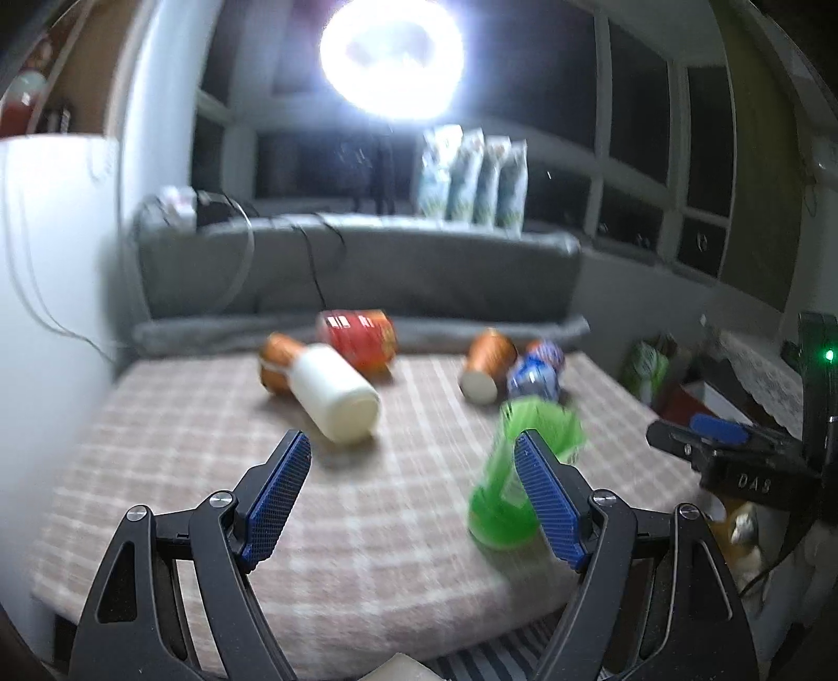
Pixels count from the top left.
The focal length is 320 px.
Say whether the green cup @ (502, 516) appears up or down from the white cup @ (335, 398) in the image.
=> down
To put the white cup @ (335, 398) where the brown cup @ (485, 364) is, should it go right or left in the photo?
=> right
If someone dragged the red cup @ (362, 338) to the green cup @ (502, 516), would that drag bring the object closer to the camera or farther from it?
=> closer
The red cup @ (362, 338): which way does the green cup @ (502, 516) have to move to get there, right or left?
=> left
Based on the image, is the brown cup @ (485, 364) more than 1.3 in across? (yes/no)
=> yes
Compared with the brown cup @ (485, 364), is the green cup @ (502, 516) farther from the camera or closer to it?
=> closer
